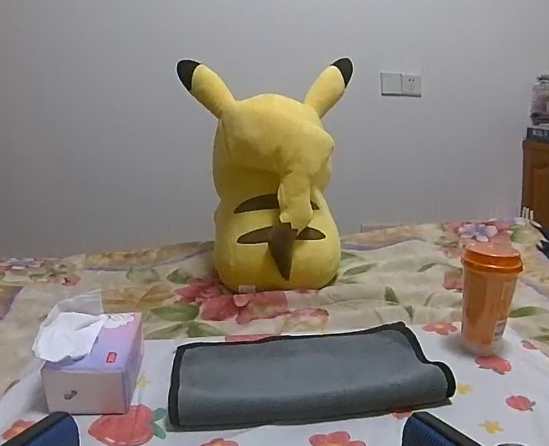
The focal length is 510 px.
- Tell me the distance from the camera to the surface at <401, 85>. No need to be exact.
- Its depth is about 1.9 m.
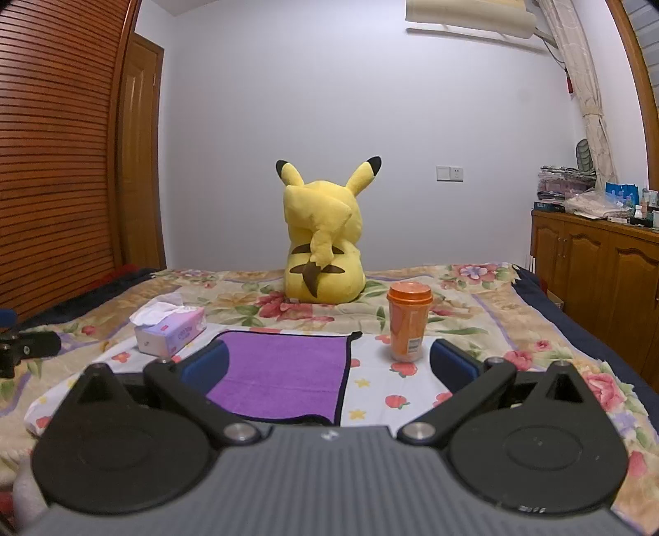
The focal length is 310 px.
- Tell me the distance from the camera to the surface at <525, 227>. No need to be exact.
- Its depth is about 1.7 m.
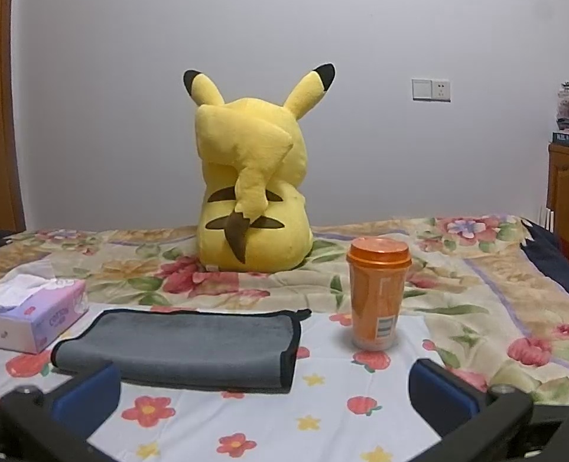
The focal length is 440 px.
- Tell me the distance from the camera to the surface at <523, 307>. No need to be exact.
- Its depth is about 0.7 m.
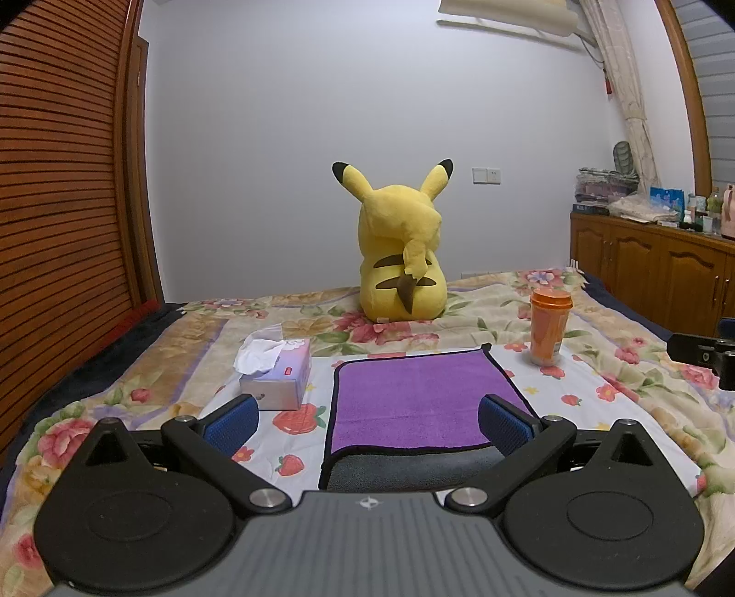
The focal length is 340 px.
- Tell me the distance from the camera to the surface at <399, 420>. No need to be exact.
- Its depth is about 0.5 m.
